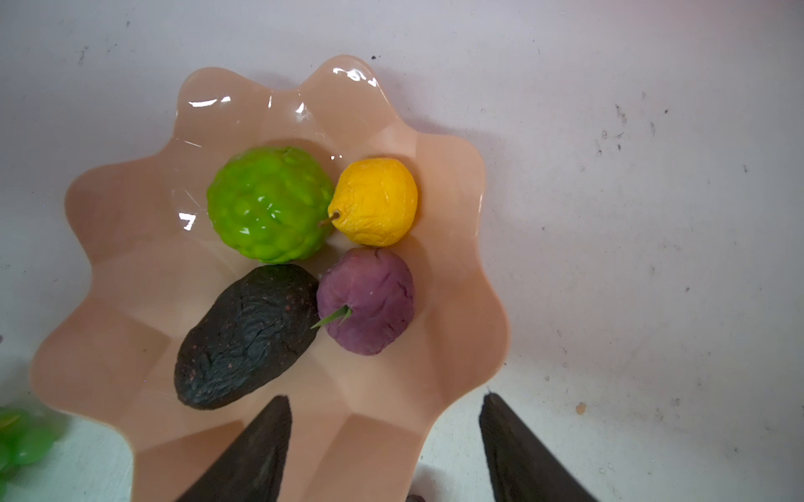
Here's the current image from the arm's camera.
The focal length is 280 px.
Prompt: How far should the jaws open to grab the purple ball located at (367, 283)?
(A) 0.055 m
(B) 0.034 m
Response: A

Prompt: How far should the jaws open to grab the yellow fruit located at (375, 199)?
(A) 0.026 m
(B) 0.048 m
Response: B

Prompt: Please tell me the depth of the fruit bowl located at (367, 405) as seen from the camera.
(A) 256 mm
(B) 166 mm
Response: B

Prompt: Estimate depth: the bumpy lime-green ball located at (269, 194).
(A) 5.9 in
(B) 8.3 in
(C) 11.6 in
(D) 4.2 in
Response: A

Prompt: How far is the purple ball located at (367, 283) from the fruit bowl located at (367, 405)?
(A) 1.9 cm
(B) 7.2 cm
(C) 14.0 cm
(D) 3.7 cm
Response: B

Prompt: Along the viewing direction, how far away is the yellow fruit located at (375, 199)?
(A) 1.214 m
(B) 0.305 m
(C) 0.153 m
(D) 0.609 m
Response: C

